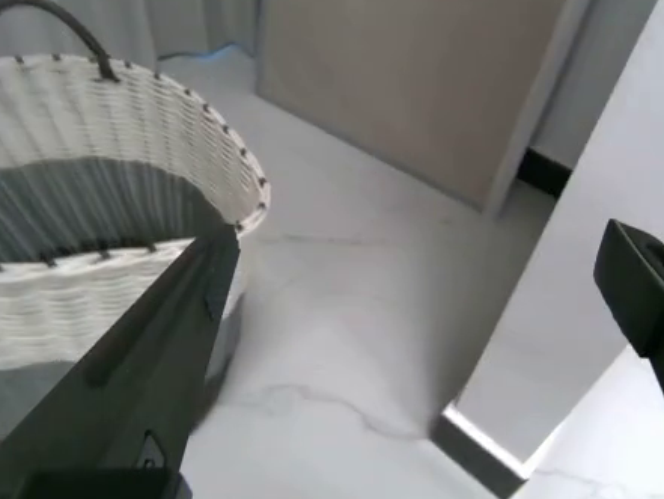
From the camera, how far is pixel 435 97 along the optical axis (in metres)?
1.136

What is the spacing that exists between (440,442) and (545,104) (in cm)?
72.5

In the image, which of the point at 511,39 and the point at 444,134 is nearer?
the point at 511,39

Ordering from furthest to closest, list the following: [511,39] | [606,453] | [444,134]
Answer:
[444,134], [511,39], [606,453]

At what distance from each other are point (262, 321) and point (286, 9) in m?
0.845

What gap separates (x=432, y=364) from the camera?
88.8 centimetres

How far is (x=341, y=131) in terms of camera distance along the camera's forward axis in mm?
1354

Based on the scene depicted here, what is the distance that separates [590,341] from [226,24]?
147.0 centimetres

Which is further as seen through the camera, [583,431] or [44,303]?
[583,431]

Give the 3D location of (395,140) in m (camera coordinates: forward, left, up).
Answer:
(1.251, -0.165, 0.279)

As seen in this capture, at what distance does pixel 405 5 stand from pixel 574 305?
0.870 m

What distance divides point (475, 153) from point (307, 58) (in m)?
0.520

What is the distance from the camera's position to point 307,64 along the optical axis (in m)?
1.322

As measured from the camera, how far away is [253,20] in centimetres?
153.9

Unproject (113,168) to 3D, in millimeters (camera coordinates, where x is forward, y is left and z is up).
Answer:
(712, 301, 113)

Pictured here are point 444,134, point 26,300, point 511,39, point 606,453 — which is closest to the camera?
point 26,300

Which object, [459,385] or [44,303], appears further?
[459,385]

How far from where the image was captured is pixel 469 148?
114.1 cm

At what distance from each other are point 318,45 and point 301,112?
0.660ft

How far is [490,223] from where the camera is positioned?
1.175 metres

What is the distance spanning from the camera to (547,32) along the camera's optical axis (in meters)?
0.926

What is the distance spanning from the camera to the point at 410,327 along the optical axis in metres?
0.941

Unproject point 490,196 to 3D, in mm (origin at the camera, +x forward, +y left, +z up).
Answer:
(1167, -388, 129)
